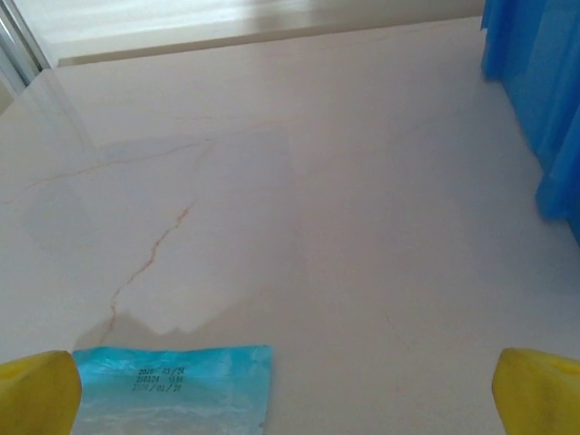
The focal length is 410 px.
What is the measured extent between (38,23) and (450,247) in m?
0.465

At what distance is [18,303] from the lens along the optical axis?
0.697 ft

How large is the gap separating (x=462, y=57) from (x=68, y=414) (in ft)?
1.139

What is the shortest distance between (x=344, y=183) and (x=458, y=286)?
8.8 cm

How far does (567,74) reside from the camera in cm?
17.2

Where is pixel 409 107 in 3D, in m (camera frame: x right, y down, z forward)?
(0.083, -0.076, 0.289)

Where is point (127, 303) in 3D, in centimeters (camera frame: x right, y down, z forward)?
(-8.1, 4.3, 20.3)

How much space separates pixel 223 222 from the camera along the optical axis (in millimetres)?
234

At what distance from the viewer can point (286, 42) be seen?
0.389 m

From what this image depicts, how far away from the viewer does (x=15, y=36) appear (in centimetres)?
41.8

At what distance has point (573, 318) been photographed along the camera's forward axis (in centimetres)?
16.8

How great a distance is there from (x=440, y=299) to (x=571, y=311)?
0.050 m

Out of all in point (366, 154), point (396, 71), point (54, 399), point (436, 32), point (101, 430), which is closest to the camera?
point (54, 399)

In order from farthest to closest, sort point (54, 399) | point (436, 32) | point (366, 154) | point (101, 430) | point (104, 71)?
point (104, 71)
point (436, 32)
point (366, 154)
point (101, 430)
point (54, 399)

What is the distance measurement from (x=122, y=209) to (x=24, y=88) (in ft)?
0.934

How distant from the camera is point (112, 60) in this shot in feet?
1.460

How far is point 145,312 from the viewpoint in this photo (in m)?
0.198

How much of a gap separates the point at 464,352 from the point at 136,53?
1.415 feet

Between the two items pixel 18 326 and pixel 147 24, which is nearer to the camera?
pixel 18 326

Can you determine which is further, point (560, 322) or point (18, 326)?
point (18, 326)

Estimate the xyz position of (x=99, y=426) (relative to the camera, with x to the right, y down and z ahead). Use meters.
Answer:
(-0.075, 0.082, 0.159)

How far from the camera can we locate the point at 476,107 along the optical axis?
0.279 m
